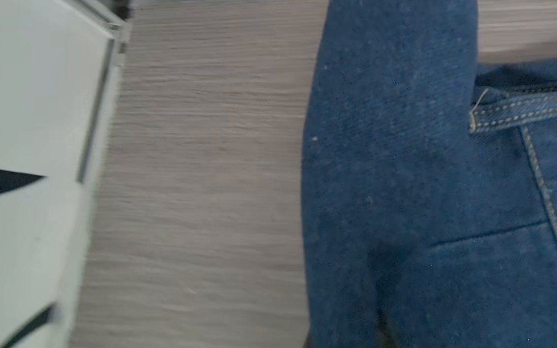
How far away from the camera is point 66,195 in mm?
313

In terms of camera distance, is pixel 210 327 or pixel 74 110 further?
pixel 74 110

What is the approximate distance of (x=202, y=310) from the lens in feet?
0.702

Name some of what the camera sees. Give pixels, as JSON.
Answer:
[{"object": "denim skirt", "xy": [390, 113]}]

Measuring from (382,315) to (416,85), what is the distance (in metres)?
0.064

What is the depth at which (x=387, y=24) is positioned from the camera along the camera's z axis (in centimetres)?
9.9

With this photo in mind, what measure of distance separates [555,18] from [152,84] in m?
0.275

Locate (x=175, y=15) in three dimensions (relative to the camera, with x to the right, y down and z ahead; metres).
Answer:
(-0.076, -0.115, 0.266)

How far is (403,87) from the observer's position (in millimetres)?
96

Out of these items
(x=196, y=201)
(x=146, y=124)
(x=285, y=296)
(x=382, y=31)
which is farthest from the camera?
(x=146, y=124)

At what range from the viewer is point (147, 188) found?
0.243 meters

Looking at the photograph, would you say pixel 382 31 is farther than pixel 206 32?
No

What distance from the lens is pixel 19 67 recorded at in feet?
0.919

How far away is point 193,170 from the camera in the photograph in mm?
234

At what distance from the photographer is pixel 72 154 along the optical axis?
315 mm

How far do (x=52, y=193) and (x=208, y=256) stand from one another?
0.529ft

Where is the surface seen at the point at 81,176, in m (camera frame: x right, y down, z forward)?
(-0.162, 0.000, 0.321)

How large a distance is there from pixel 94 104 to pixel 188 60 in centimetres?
12.5
